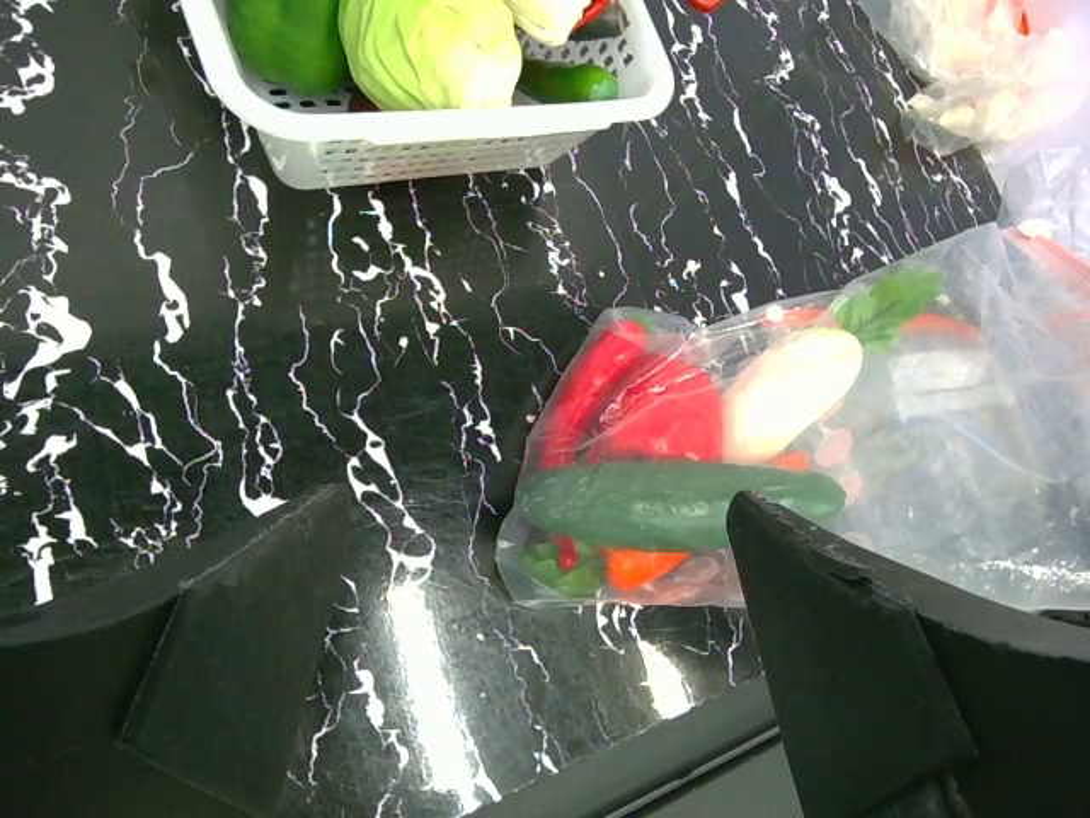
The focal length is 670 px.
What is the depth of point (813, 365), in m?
0.399
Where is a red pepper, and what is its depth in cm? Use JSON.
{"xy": [596, 374], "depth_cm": 40.4}
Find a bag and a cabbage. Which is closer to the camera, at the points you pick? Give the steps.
Bag: at (997, 63), depth ~ 68.8 cm
Cabbage: at (421, 55), depth ~ 32.5 cm
Compare the depths: 32.5 < 68.8
Closer to the camera: cabbage
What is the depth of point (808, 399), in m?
0.398
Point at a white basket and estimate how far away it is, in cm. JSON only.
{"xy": [368, 157], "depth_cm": 37.0}
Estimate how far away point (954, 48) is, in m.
0.706
